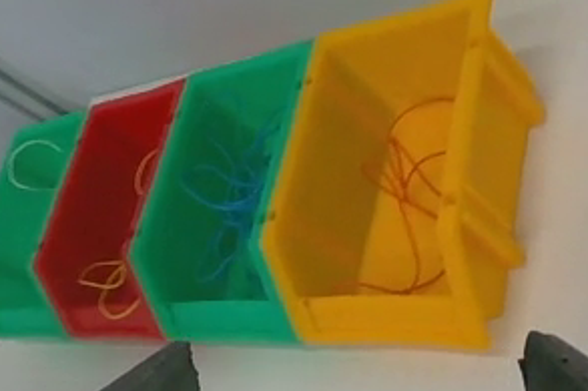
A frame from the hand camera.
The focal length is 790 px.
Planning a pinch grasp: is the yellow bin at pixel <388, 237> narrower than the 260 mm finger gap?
Yes
